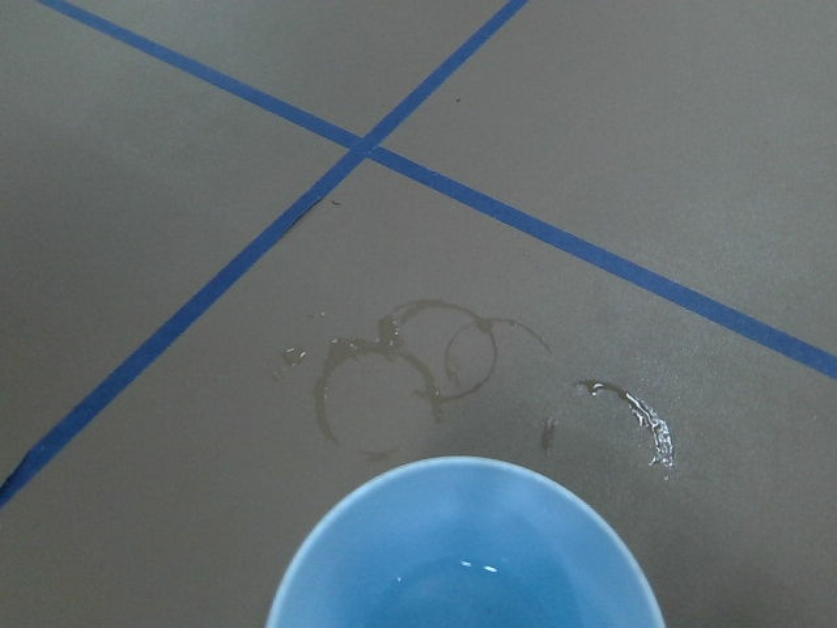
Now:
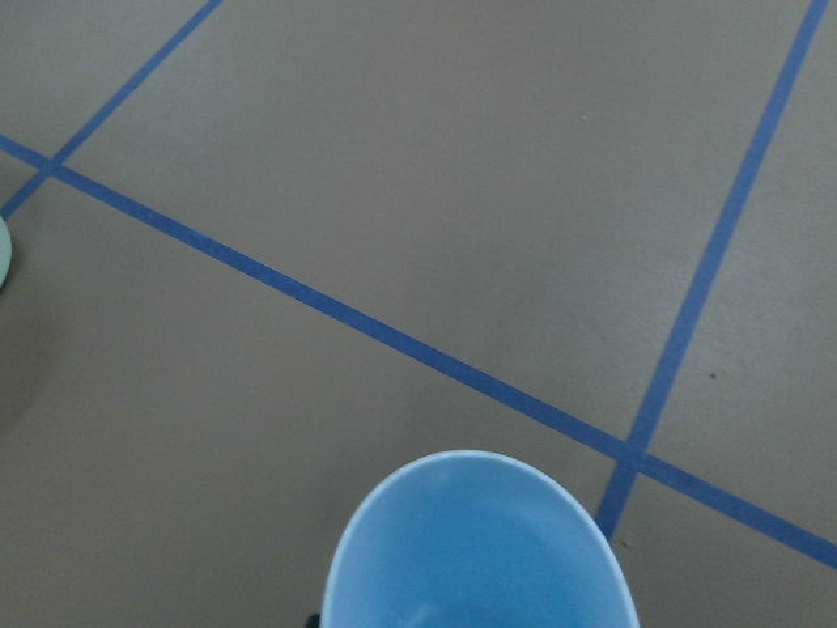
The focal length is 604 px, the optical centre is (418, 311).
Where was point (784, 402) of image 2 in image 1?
[514, 119]
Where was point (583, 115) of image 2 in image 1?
out of view
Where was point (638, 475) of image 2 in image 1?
[367, 159]
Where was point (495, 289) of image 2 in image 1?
[289, 38]
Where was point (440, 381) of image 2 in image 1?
[217, 92]
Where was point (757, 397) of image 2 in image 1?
[492, 114]
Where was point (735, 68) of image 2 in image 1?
out of view
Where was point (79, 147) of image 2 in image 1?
out of view
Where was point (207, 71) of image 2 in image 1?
out of view
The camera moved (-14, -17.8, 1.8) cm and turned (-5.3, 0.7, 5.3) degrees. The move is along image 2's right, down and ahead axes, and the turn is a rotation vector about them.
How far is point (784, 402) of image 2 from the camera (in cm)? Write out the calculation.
Match in image 1: (514, 119)
Lens distortion: small
With the camera's turn undone = (514, 119) rotated by (5.3, -0.7, -5.3) degrees = (488, 48)
Parallax in y = 48 - 402 = -354 px
Pixels from centre = 48 - 311 = -263 px
Depth = (focal length × move down - pixels from centre × move ahead) / parallax = (604 × (-17.8) - (-263) × 1.8) / (-354) = (-10751.2 - (-473.4)) / (-354) = -10277.8 / (-354) = 29.0 cm
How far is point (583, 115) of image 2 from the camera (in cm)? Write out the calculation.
Match in image 1: out of view, so can't triangulate
Depth by eye ≈ 37.9 cm
